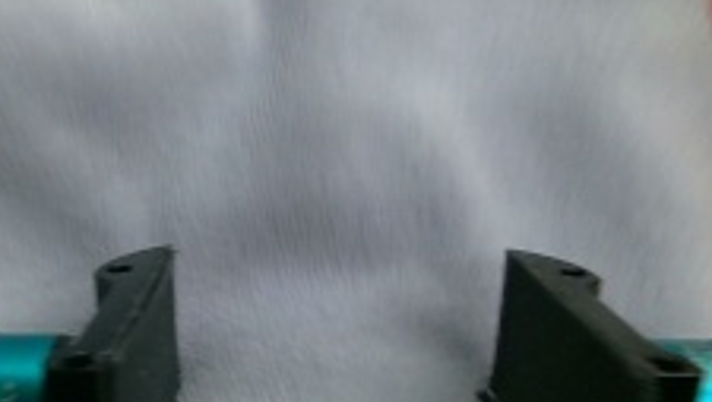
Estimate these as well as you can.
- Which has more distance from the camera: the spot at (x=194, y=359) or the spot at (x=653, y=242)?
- The spot at (x=653, y=242)
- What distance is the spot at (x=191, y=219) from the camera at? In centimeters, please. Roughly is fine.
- 14 cm
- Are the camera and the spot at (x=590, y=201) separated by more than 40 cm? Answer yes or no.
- No
